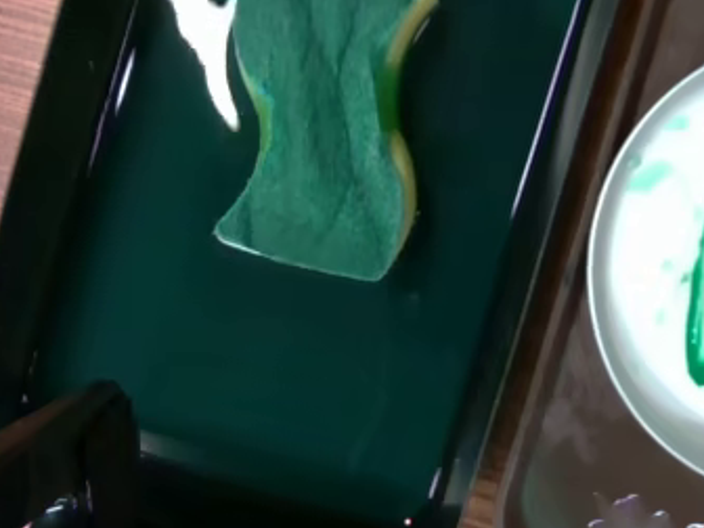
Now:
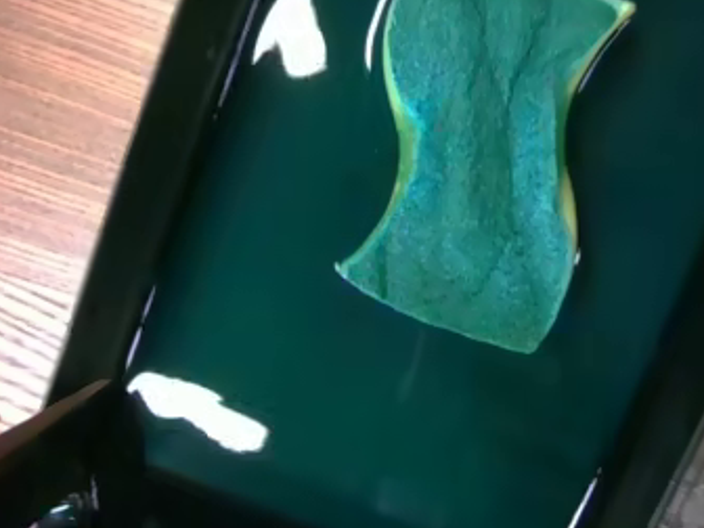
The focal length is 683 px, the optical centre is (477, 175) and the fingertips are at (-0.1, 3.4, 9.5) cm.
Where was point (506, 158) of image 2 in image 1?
[341, 121]
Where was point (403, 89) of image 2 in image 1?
[250, 71]
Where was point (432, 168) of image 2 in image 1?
[281, 134]
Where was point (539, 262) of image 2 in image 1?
[376, 203]
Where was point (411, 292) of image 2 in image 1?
[273, 239]
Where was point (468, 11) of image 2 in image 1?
[295, 4]
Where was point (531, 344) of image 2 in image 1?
[377, 273]
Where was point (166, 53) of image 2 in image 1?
[46, 68]
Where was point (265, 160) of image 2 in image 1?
[150, 150]
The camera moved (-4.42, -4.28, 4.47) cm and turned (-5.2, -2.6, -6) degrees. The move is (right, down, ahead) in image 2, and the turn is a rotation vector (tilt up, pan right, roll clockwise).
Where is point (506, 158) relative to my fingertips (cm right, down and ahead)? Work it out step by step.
Match in image 1: (341, 121)
Lens distortion: small
Without the rotation = (341, 121) rotated by (5.2, 2.6, 6) degrees = (381, 46)
Disparity in x = 381 - 506 = -125 px
Pixels from centre = 381 - 477 = -96 px
Depth = (focal length * move right - pixels from centre * move ahead) / disparity = (683 * (-4.42) - (-96) * 4.47) / (-125) = (-3018.86 - (-429.12)) / (-125) = -2589.74 / (-125) = 20.7 cm
Right of the camera = (x - centre x) * depth / focal length = (506 - 477) * 20.7 / 683 = 0.9 cm
Down from the camera = (y - centre y) * depth / focal length = (158 - 175) * 20.7 / 683 = -0.5 cm
Offset = (right, down, depth) - fingertips = (0.9, -0.5, 20.7) - (-0.1, 3.4, 9.5) = (1.0, -3.9, 11.2) cm
Between the fingers? no
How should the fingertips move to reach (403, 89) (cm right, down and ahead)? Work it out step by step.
Match in image 1: (250, 71)
Lens distortion: small
Without the rotation = (250, 71) rotated by (5.2, 2.6, 6) degrees = (295, -13)
Disparity in x = 295 - 403 = -108 px
Pixels from centre = 295 - 477 = -182 px
Depth = (focal length * move right - pixels from centre * move ahead) / disparity = (683 * (-4.42) - (-182) * 4.47) / (-108) = (-3018.86 - (-813.54)) / (-108) = -2205.32 / (-108) = 20.4 cm
Right of the camera = (x - centre x) * depth / focal length = (403 - 477) * 20.4 / 683 = -2.2 cm
Down from the camera = (y - centre y) * depth / focal length = (89 - 175) * 20.4 / 683 = -2.6 cm
Offset = (right, down, depth) - fingertips = (-2.2, -2.6, 20.4) - (-0.1, 3.4, 9.5) = (-2.1, -6.0, 10.9) cm
Between the fingers? no
